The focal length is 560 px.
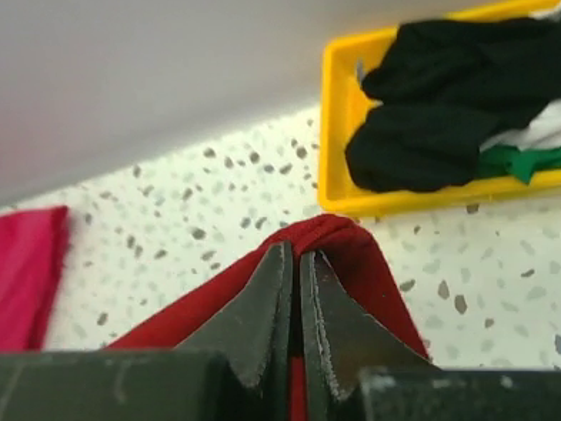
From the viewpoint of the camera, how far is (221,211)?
76.4cm

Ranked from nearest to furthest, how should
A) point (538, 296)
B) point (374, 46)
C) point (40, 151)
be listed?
point (538, 296), point (374, 46), point (40, 151)

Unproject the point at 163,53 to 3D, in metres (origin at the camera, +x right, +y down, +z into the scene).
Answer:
(-0.151, -0.204, 0.727)

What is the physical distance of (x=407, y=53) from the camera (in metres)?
0.648

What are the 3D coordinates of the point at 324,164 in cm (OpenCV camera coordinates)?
(5.2, -5.3, 65.4)

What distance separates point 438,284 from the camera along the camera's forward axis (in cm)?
60.0

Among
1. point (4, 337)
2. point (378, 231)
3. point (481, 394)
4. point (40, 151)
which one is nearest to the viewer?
point (481, 394)

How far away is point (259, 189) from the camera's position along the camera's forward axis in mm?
755

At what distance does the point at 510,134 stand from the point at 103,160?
0.621 metres

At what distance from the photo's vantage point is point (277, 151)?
0.770 m

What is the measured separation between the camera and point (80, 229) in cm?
86.3

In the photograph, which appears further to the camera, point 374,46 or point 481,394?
point 374,46

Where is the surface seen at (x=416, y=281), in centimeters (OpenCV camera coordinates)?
(14.9, 7.8, 61.2)

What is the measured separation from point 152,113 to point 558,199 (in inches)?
21.87

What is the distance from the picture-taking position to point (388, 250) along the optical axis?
2.105ft

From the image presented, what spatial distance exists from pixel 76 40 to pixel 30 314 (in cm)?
37.2

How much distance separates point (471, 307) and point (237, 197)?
13.33 inches

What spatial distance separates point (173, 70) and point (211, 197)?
179 mm

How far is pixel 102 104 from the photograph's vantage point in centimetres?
80.5

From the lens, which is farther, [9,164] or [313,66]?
[9,164]

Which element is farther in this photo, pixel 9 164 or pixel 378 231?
pixel 9 164

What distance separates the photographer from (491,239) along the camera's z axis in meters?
0.597

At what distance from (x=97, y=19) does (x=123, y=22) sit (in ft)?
0.098
